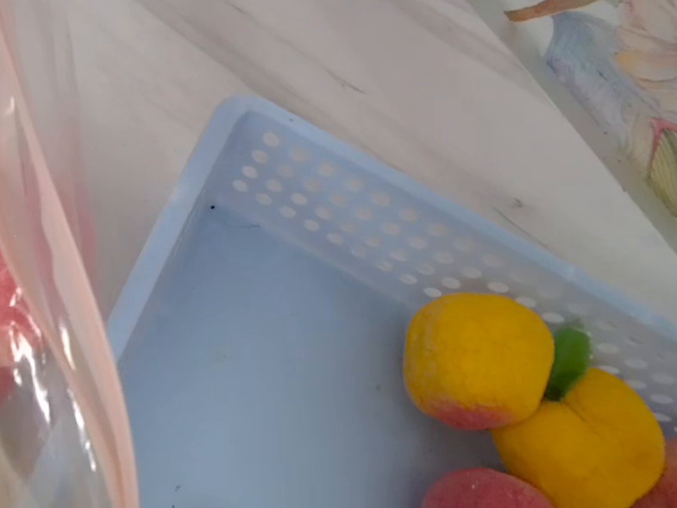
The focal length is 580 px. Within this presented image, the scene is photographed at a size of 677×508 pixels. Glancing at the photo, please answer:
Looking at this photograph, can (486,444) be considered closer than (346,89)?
Yes

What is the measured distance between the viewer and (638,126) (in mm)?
497

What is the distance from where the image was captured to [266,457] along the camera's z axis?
0.987 ft

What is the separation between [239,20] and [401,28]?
11.8 centimetres

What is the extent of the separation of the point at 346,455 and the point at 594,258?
8.36 inches

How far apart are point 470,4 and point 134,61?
0.870ft

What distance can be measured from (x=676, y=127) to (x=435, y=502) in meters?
0.305

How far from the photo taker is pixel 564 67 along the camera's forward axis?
0.508 metres

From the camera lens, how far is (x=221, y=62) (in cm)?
37.3

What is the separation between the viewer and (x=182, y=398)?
0.291 metres

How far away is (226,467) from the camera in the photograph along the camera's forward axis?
0.290 meters

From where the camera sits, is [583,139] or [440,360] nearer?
[440,360]

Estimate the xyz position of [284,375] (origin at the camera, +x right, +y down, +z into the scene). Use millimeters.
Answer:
(-30, 60, 319)

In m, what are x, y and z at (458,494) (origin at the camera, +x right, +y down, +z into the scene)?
(0.049, 0.103, 0.306)

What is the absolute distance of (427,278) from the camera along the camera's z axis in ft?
1.106

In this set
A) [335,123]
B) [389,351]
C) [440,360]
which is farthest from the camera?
[335,123]

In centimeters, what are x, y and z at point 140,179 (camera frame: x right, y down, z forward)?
(-11.3, -4.0, 32.1)

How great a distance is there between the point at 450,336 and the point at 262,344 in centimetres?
8.9

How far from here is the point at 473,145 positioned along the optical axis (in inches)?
17.11

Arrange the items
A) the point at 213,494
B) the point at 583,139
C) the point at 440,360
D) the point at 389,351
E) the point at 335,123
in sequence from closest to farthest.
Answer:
the point at 213,494, the point at 440,360, the point at 389,351, the point at 335,123, the point at 583,139

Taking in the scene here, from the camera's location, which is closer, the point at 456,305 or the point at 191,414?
the point at 191,414

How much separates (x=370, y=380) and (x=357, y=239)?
7.2 cm

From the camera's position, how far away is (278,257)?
340 millimetres
